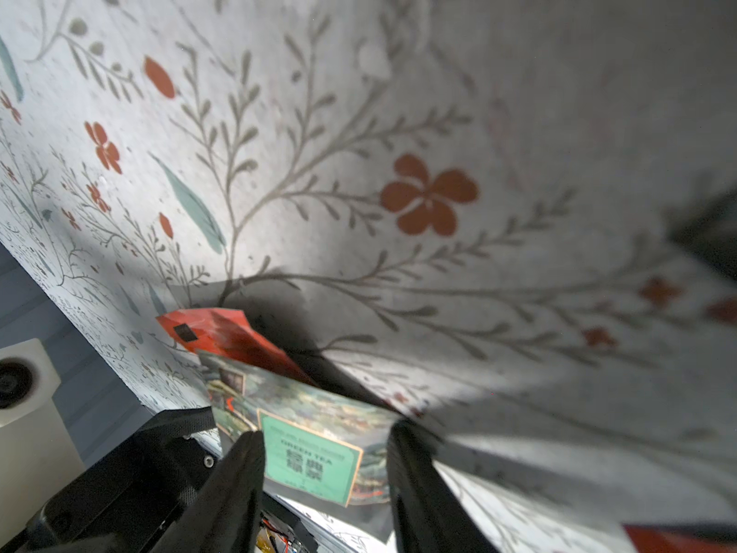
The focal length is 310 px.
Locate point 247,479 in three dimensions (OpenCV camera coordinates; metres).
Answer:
(-0.029, 0.046, 0.072)

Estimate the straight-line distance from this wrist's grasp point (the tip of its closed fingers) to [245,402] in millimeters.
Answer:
37

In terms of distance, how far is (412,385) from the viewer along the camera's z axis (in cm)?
8.1

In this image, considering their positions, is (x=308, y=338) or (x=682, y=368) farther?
(x=308, y=338)

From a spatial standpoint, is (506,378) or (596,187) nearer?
(596,187)

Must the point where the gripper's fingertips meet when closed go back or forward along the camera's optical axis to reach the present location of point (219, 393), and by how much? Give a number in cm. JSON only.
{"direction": "forward", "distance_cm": 1.9}

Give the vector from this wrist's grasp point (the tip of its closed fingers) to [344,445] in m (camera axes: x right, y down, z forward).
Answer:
(0.003, 0.004, 0.010)

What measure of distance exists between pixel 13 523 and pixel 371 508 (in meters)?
0.15

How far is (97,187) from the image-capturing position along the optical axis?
10.8cm

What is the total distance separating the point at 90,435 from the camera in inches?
17.35

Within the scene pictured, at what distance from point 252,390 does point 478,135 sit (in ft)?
0.33

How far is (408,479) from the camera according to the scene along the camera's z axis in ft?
0.26

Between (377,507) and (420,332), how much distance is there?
8.3cm

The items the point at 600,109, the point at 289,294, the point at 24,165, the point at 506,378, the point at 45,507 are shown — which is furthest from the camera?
the point at 24,165

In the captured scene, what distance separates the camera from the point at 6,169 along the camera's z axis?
0.16 m

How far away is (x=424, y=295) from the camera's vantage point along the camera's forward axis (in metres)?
0.06

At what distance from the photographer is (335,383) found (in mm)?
100

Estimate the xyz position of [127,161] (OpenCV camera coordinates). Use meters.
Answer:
(-0.076, -0.034, 0.088)

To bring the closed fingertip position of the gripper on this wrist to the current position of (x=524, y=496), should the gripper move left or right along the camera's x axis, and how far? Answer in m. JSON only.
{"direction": "right", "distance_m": 0.050}

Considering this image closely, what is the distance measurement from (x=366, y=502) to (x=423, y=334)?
8.3cm

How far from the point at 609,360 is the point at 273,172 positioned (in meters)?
0.07

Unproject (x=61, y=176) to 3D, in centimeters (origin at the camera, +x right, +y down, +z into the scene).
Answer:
(-13.8, -4.2, 12.1)

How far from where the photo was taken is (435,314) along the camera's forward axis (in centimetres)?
6.4

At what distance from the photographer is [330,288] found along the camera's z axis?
0.07 m

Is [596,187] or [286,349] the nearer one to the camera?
[596,187]

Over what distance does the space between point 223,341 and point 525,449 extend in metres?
0.10

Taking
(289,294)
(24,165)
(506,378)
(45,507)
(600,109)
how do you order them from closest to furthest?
(600,109) → (506,378) → (289,294) → (45,507) → (24,165)
